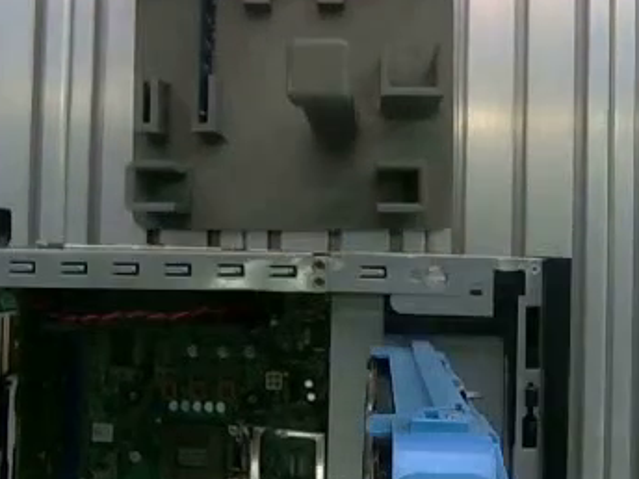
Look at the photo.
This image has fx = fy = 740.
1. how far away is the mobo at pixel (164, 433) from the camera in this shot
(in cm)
About 47.1 cm.
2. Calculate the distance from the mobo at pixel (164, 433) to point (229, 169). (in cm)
I'd say 17.1 cm.
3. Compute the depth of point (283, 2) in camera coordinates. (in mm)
Approximately 482 mm.
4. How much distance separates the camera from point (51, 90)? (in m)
That's 0.503 m.
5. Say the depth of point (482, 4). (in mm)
Roughly 481 mm.
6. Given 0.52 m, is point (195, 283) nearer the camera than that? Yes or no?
Yes
